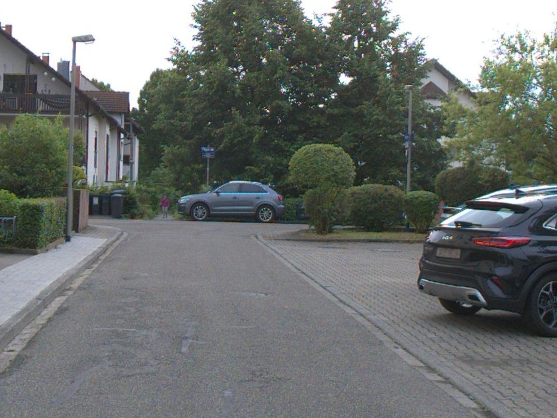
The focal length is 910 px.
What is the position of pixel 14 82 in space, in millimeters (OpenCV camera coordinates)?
(-16758, -7634, 56536)

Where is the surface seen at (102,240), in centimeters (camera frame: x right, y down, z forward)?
(-431, 73, 2209)

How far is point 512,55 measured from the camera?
29.4 metres

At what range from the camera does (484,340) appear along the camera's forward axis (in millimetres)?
9635

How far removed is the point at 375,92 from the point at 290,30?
5.09 meters

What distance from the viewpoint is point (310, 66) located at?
41065 mm

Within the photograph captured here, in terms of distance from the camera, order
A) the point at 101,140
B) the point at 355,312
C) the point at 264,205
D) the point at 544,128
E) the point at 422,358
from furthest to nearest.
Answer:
the point at 101,140, the point at 264,205, the point at 544,128, the point at 355,312, the point at 422,358

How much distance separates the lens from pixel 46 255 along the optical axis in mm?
16817

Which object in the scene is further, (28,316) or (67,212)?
(67,212)

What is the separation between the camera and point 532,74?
25.5m

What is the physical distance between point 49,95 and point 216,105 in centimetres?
1713

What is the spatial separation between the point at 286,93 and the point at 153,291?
96.8ft

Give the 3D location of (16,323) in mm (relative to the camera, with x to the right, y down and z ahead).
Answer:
(-2662, 1112, 9089)

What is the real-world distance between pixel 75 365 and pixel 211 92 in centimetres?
3159

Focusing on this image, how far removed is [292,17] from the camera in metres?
40.9

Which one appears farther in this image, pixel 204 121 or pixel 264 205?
pixel 204 121

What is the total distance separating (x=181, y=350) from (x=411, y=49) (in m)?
34.3

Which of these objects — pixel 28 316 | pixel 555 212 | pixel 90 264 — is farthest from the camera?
pixel 90 264

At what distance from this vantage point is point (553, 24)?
90.3 feet

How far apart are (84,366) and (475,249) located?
4.64 metres

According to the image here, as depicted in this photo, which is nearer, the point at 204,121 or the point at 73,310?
the point at 73,310

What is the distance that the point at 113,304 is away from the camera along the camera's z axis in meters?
11.0

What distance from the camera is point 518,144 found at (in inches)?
1047
